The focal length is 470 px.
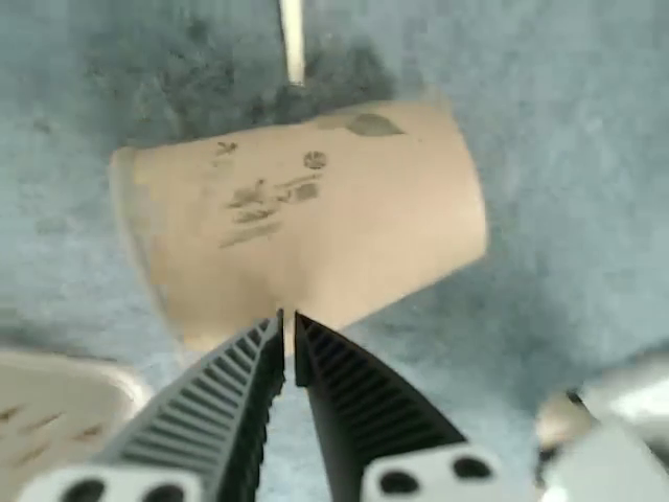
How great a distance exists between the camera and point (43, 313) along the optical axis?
0.17 m

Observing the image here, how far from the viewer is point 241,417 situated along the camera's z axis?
87mm

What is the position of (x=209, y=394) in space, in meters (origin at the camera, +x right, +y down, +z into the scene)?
(-0.022, 0.029, 0.092)

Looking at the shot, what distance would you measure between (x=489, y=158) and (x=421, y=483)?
4.62 inches

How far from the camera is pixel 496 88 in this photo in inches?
5.73

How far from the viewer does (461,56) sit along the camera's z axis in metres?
0.14

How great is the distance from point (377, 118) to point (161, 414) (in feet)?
0.33

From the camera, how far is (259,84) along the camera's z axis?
0.448 ft

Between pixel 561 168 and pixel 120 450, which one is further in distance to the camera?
pixel 561 168

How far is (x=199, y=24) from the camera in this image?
0.415ft

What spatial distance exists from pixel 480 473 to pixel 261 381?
48 mm

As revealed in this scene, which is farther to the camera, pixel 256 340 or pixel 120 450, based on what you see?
pixel 256 340

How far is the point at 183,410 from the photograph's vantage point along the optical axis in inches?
3.45

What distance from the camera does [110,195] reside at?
149mm

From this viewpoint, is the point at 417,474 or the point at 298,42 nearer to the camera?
the point at 417,474

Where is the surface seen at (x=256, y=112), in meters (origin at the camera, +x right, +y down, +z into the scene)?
(-0.020, -0.040, 0.142)

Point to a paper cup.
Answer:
[313,208]

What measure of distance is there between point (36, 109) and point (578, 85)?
16.0 cm
